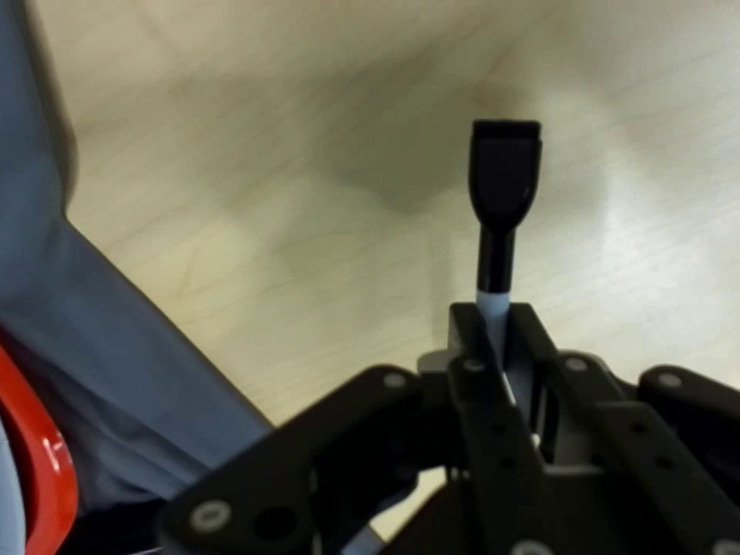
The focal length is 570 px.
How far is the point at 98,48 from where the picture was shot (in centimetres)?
24.9

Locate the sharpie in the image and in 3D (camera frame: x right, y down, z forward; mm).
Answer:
[503, 185], at (37, -25, 155)

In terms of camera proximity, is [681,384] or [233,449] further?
[233,449]

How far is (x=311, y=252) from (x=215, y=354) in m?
0.077

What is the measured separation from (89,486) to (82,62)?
210 mm

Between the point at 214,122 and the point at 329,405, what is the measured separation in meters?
0.178

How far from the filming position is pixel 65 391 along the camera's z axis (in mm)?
280

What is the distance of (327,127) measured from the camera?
0.243 m

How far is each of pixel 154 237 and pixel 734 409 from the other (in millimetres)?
245

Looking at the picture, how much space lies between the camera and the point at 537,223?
23.9 cm

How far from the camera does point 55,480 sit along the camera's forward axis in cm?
25.2

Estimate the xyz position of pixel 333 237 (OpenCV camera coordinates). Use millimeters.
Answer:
(-17, -18, 258)

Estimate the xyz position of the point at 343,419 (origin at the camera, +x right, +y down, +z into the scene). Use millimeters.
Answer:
(-5, 27, 107)

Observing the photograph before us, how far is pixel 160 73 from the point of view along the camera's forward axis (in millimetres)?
248

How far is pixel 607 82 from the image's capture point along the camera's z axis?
217 millimetres

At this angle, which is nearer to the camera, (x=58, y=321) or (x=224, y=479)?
(x=224, y=479)

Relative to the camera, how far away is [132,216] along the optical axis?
0.894 ft

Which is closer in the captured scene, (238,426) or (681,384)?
(681,384)
